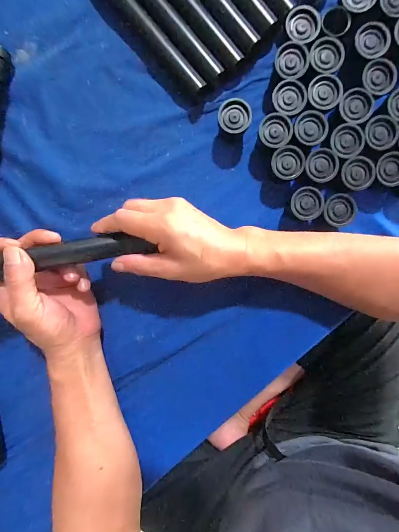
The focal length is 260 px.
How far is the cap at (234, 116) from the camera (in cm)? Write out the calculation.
Edge pixels: (234, 98), (234, 134)
Physical span ≈ 4.1 cm
Span in pixels = 134 - 98 = 36 px
Distance from the camera = focal length · physical span / span in pixels = 260 · 4.1 / 36 = 29.6 cm
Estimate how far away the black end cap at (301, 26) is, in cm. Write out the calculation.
Edge pixels: (303, 4), (303, 44)
Physical span ≈ 4.1 cm
Span in pixels = 44 - 4 = 40 px
Distance from the camera = focal length · physical span / span in pixels = 260 · 4.1 / 40 = 26.6 cm
